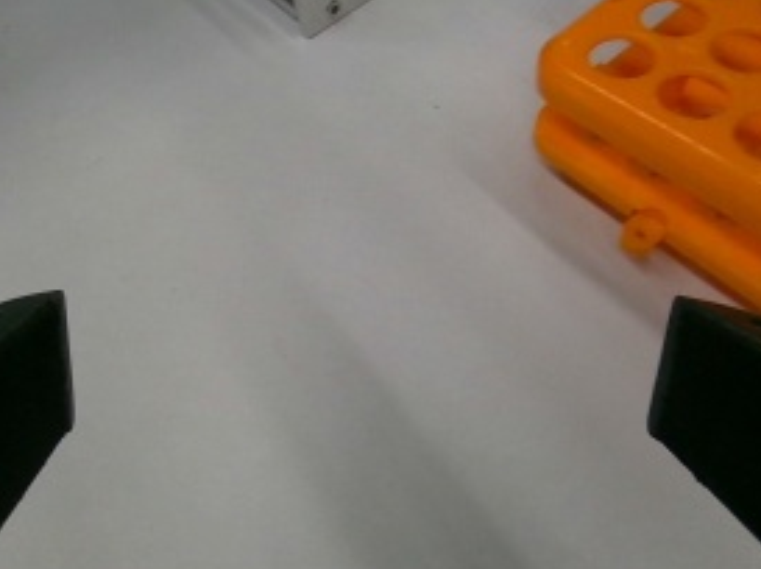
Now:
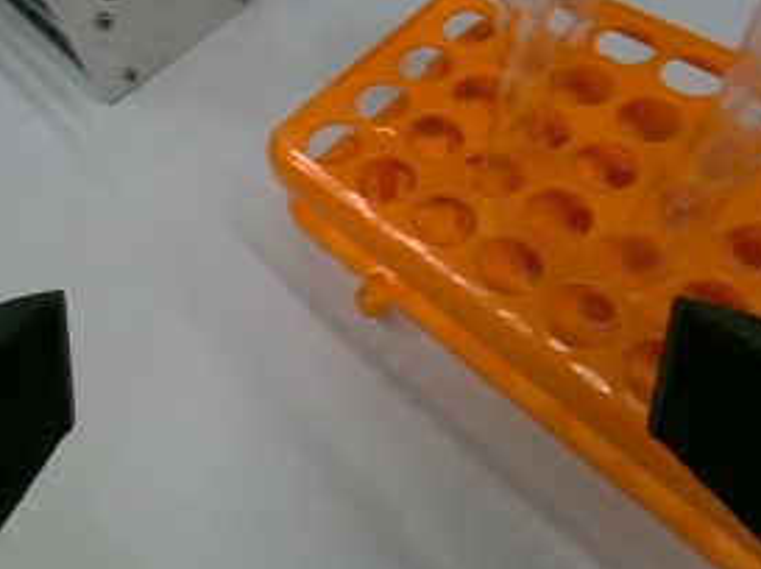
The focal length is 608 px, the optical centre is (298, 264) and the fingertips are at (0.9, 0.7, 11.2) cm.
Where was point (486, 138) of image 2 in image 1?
out of view
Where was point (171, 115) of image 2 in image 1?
[378, 51]
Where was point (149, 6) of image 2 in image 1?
out of view
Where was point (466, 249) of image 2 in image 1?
out of view
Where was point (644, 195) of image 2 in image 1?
out of view
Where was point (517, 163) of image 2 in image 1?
out of view
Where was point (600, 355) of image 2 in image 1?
out of view
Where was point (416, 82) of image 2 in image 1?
out of view
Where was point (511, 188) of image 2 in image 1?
out of view
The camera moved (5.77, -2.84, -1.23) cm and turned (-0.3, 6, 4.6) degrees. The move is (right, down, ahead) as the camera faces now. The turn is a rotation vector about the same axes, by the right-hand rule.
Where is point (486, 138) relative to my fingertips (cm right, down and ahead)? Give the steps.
Match in image 1: out of view, so can't triangulate
Depth by eye ~ 18.4 cm
Right of the camera = (x - centre x) * depth / focal length = (486 - 298) * 18.4 / 608 = 5.7 cm
Down from the camera = (y - centre y) * depth / focal length = (138 - 264) * 18.4 / 608 = -3.8 cm
From the fingertips = (right, down, depth) - fingertips = (5.7, -3.8, 18.4) - (0.9, 0.7, 11.2) = (4.8, -4.5, 7.2) cm
Between the fingers? no
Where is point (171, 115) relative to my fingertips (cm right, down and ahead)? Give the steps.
Match in image 1: (378, 51)
Lens distortion: small
With the camera's turn undone = (378, 51) rotated by (0.3, -6, -4.6) degrees = (297, 46)
Disparity in x = 297 - 171 = 126 px
Pixels from centre = 297 - 298 = -1 px
Depth = (focal length * move right - pixels from centre * move ahead) / disparity = (608 * 5.77 - (-1) * (-1.23)) / 126 = (3508.16 - 1.23) / 126 = 3506.93 / 126 = 27.8 cm
Right of the camera = (x - centre x) * depth / focal length = (171 - 298) * 27.8 / 608 = -5.8 cm
Down from the camera = (y - centre y) * depth / focal length = (115 - 264) * 27.8 / 608 = -6.8 cm
From the fingertips = (right, down, depth) - fingertips = (-5.8, -6.8, 27.8) - (0.9, 0.7, 11.2) = (-6.7, -7.5, 16.6) cm
Between the fingers? no
